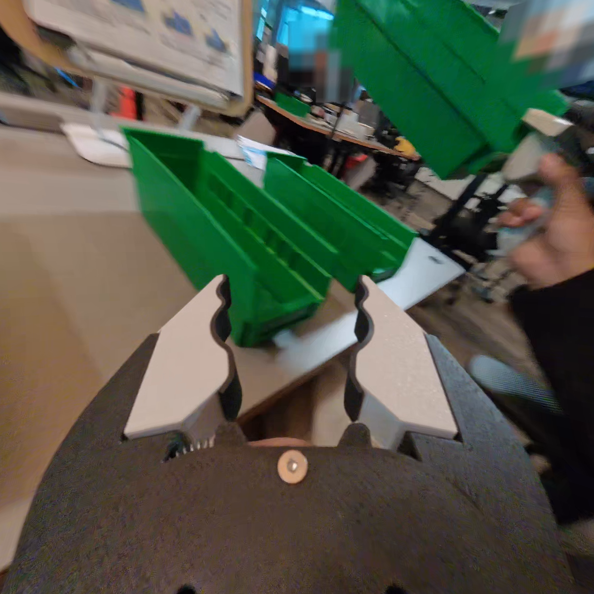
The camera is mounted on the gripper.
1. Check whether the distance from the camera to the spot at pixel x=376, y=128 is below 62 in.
nope
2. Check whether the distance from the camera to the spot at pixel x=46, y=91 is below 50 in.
nope
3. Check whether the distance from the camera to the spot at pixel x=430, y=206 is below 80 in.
nope
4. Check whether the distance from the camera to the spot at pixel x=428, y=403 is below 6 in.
yep
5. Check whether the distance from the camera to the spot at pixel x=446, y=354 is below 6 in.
yep
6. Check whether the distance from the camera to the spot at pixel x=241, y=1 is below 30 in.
yep
